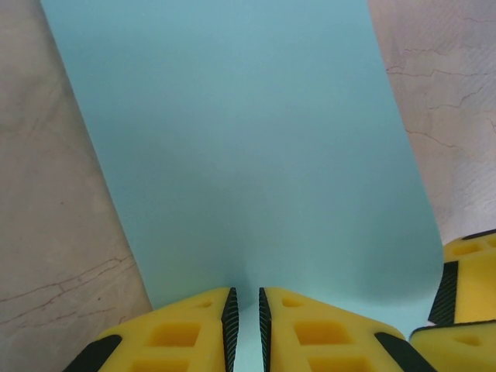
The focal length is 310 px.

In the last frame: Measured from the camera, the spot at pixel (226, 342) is 0.08 m away.
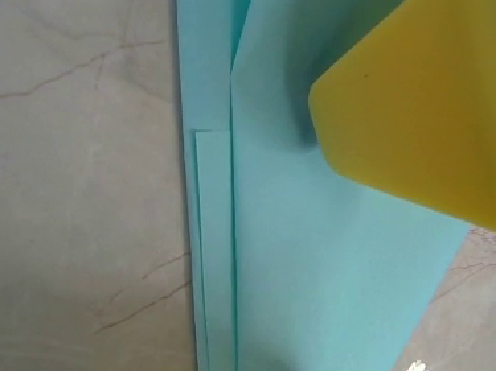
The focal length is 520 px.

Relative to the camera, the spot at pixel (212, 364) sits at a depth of 0.08 m.
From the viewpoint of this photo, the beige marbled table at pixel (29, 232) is 0.07 m away.
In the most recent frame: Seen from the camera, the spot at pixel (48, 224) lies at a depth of 0.07 m.
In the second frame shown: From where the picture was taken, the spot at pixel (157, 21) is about 0.08 m away.
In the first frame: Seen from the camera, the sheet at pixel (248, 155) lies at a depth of 0.09 m.
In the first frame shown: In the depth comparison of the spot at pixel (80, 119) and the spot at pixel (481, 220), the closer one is the spot at pixel (80, 119).
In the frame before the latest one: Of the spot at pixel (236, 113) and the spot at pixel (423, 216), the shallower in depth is the spot at pixel (236, 113).
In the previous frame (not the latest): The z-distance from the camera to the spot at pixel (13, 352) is 0.06 m.
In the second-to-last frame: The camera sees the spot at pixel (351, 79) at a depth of 0.11 m.
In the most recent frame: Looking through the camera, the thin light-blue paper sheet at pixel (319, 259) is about 0.09 m away.
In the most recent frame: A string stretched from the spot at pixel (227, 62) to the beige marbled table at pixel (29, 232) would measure 0.04 m.
